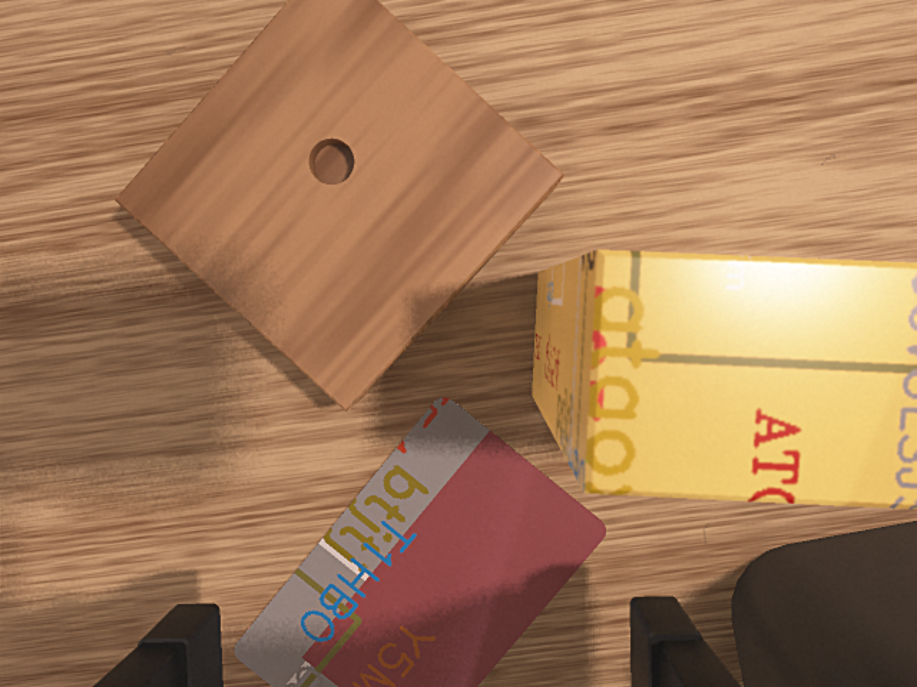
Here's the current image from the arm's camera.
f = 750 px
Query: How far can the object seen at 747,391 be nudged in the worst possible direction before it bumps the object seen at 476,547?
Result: About 0.013 m
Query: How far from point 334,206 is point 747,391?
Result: About 0.098 m
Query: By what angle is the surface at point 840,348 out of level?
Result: About 0 degrees
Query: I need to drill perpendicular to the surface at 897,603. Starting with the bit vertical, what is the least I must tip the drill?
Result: About 90 degrees
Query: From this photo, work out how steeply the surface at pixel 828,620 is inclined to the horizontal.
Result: About 90 degrees
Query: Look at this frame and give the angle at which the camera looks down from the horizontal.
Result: About 86 degrees
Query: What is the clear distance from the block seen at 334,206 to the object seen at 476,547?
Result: About 0.014 m
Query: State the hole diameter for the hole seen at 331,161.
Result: About 0.010 m
